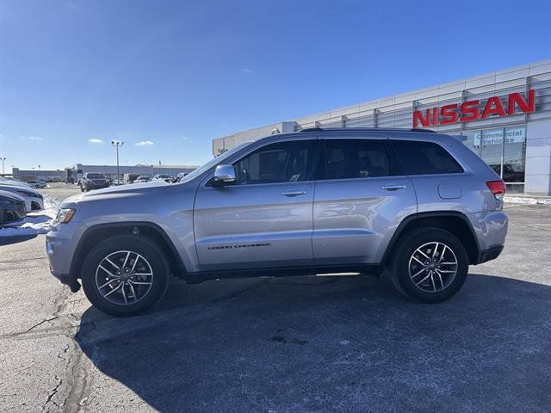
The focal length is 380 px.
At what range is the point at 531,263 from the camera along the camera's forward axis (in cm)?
600

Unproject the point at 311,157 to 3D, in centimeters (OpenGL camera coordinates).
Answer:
(40, 56, -423)

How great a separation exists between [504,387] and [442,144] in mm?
2737

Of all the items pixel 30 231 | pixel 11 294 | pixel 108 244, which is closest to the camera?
pixel 108 244

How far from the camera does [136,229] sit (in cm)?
402

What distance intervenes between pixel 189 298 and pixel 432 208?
9.94ft

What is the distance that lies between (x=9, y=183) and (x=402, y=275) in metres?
13.4

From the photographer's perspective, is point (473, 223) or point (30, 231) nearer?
point (473, 223)

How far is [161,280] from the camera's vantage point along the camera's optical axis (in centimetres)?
392

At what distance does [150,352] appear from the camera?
325 centimetres

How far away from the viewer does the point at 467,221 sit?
4.25 meters

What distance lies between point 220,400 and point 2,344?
230 cm

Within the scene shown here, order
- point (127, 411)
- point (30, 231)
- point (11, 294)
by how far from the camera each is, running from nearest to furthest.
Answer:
1. point (127, 411)
2. point (11, 294)
3. point (30, 231)

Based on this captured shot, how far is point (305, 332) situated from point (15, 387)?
2322 mm

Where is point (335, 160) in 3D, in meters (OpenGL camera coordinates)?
(0.67, 0.52, -4.23)

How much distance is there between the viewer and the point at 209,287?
5016mm

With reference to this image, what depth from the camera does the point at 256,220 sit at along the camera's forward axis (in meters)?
3.94

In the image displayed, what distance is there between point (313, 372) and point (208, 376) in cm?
80

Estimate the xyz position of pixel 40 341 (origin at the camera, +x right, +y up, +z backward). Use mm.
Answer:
(-2186, -1255, -3506)

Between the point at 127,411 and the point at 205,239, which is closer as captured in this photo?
the point at 127,411

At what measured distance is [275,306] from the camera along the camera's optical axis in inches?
167

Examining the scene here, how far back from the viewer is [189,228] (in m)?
3.89

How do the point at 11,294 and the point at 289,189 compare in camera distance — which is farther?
the point at 11,294
